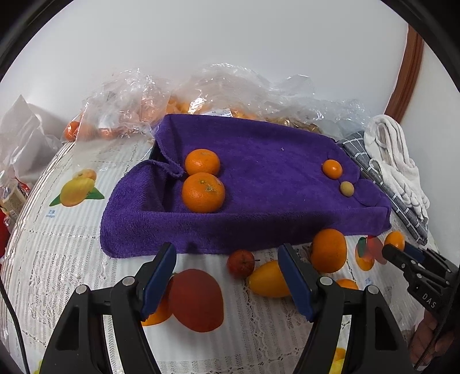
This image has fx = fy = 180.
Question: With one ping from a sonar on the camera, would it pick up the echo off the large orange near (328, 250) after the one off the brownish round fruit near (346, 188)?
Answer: no

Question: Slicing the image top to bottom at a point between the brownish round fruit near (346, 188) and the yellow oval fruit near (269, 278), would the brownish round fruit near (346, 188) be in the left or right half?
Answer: right

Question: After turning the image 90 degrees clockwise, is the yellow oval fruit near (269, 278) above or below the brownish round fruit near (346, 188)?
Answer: above

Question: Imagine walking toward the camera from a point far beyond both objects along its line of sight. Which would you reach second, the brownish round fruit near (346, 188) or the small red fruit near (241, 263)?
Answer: the small red fruit

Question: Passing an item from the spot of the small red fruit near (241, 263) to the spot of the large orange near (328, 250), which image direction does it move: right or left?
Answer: right

